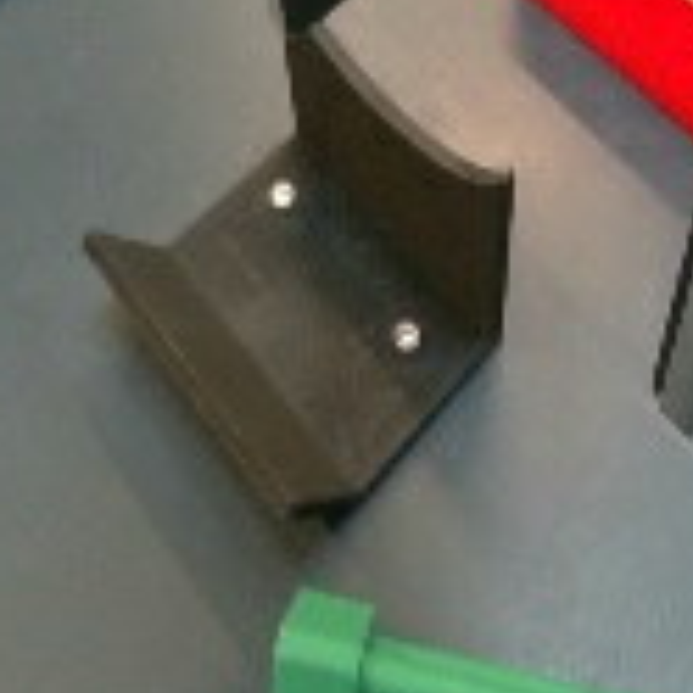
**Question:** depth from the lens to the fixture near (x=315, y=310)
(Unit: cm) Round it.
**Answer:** roughly 35cm

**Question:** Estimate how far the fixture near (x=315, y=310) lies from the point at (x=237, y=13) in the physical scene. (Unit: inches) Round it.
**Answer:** roughly 6in

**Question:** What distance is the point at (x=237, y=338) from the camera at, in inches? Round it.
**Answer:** roughly 14in

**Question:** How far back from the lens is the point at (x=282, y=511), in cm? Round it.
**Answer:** roughly 28cm

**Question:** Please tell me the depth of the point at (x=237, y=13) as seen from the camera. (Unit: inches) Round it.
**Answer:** roughly 17in

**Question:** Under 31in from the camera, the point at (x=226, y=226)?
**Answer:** yes

